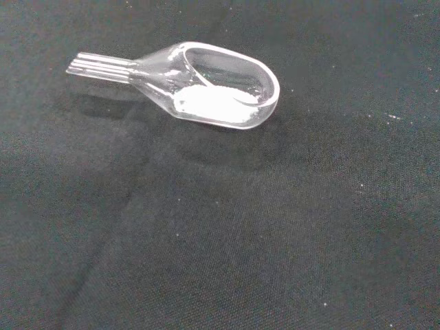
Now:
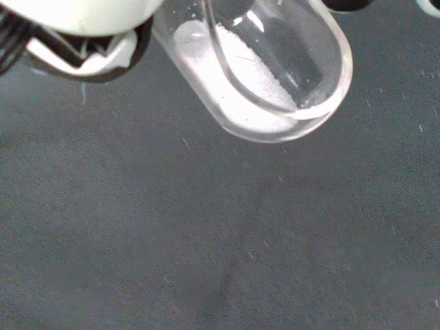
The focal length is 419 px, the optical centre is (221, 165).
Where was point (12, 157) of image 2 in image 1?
out of view
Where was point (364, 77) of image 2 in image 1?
out of view
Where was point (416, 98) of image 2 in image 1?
out of view
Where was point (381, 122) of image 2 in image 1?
out of view
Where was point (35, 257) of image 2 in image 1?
out of view
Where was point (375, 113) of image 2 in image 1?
out of view
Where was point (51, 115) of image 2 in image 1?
out of view
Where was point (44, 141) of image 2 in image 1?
out of view
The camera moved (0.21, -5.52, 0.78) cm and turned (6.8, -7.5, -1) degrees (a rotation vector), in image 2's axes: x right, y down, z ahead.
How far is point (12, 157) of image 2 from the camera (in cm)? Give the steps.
In image 1: out of view, so can't triangulate
Depth by eye ≈ 29.7 cm
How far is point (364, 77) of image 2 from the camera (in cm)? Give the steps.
In image 1: out of view, so can't triangulate
Depth by eye ≈ 32.9 cm
